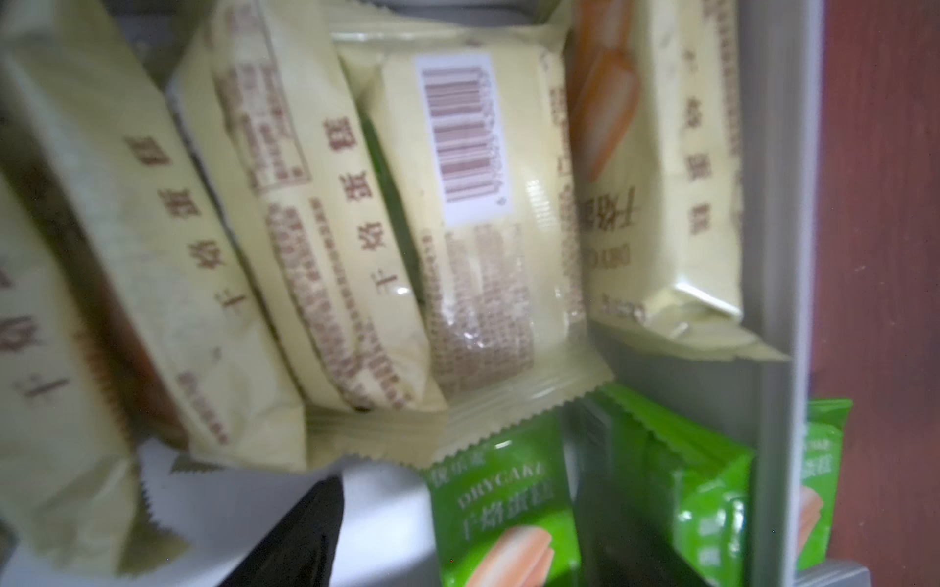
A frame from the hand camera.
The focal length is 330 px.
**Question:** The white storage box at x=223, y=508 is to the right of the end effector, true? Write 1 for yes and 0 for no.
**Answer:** 0

